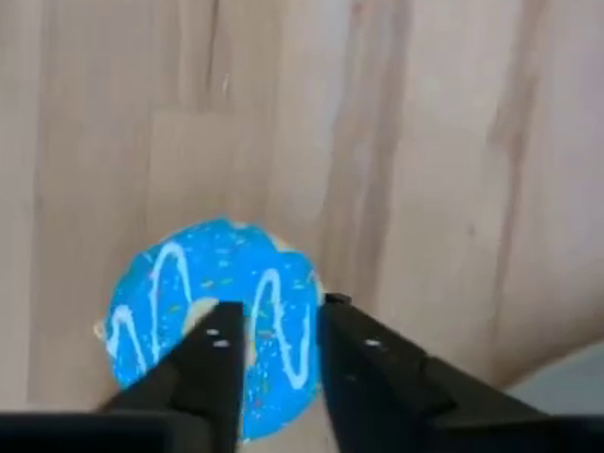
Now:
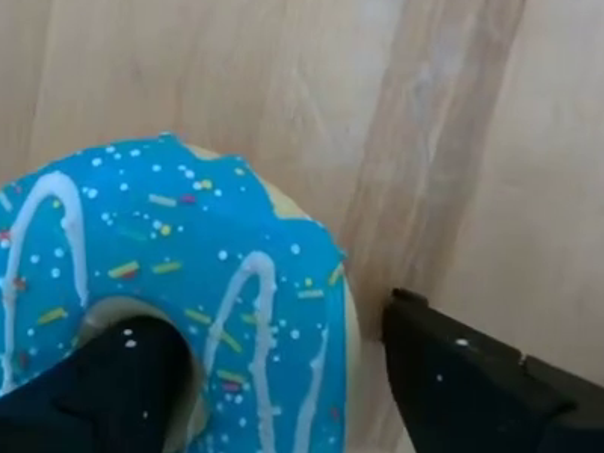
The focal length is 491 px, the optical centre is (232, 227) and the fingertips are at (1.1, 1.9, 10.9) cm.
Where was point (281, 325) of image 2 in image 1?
[285, 303]
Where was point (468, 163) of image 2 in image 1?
[382, 210]
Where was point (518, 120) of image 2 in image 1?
[406, 184]
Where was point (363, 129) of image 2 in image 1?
[321, 200]
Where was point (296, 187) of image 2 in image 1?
[288, 234]
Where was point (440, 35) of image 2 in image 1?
[356, 146]
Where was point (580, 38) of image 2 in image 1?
[432, 138]
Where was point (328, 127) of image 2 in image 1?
[302, 201]
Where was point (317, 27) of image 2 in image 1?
[291, 153]
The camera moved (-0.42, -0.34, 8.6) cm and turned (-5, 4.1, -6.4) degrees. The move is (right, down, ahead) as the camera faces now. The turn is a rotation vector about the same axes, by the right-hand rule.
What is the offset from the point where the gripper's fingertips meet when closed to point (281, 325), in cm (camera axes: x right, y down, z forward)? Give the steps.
In image 1: (285, 303)
Lens distortion: small
Corrected for the turn = (285, 303) rotated by (5, -4.1, 6.4) degrees = (243, 263)
Disparity in y = 263 - 325 = -62 px
Pixels from centre = 263 - 227 = 36 px
Depth = (focal length * move down - pixels from centre * move ahead) / disparity = (491 * (-0.34) - 36 * 8.6) / (-62) = (-166.94 - 309.6) / (-62) = -476.54 / (-62) = 7.7 cm
Right of the camera = (x - centre x) * depth / focal length = (281 - 232) * 7.7 / 491 = 0.8 cm
Down from the camera = (y - centre y) * depth / focal length = (325 - 227) * 7.7 / 491 = 1.5 cm
Offset = (right, down, depth) - fingertips = (0.8, 1.5, 7.7) - (1.1, 1.9, 10.9) = (-0.3, -0.4, -3.2) cm
Between the fingers? maybe
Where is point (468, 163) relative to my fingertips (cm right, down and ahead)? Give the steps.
In image 1: (382, 210)
Lens distortion: small
Corrected for the turn = (382, 210) rotated by (5, -4.1, 6.4) degrees = (348, 182)
Disparity in x = 348 - 468 = -120 px
Pixels from centre = 348 - 232 = 116 px
Depth = (focal length * move right - pixels from centre * move ahead) / disparity = (491 * (-0.42) - 116 * 8.6) / (-120) = (-206.22 - 997.6) / (-120) = -1203.82 / (-120) = 10.0 cm
Right of the camera = (x - centre x) * depth / focal length = (468 - 232) * 10.0 / 491 = 4.8 cm
Down from the camera = (y - centre y) * depth / focal length = (163 - 227) * 10.0 / 491 = -1.3 cm
Offset = (right, down, depth) - fingertips = (4.8, -1.3, 10.0) - (1.1, 1.9, 10.9) = (3.7, -3.2, -0.9) cm
Between the fingers? no
